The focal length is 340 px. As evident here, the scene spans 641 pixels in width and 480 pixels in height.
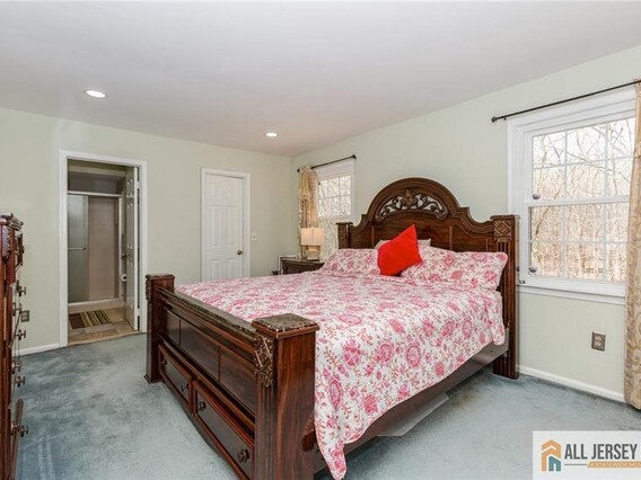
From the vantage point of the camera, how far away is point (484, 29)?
2110mm

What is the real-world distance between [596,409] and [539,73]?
2482mm

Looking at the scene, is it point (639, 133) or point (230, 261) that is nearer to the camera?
point (639, 133)

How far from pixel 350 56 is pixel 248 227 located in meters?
3.13

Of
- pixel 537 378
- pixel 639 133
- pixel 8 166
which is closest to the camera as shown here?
pixel 639 133

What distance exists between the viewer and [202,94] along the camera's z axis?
2995 mm

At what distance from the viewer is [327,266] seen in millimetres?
3804

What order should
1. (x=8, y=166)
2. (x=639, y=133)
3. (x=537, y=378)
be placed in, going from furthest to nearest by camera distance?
1. (x=8, y=166)
2. (x=537, y=378)
3. (x=639, y=133)

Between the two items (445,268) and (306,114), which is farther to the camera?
(306,114)

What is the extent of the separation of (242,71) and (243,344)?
6.76 ft

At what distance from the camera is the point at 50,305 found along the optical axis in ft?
11.6

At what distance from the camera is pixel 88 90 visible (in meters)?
2.90

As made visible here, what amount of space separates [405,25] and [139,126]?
315cm

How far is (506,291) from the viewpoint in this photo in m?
2.79

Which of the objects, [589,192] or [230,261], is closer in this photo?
[589,192]

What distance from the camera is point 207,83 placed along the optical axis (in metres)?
2.79

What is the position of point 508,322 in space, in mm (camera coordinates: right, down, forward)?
(1529, 676, 2805)

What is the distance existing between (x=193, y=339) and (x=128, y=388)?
98 cm

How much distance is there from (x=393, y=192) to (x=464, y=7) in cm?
201

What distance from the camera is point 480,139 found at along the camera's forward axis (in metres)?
3.16

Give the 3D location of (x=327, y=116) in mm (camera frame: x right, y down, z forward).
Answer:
(75, -1306, 3609)

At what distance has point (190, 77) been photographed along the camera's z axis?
2.67 meters

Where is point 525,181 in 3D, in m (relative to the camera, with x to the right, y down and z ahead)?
(1.74, -0.49, 2.92)
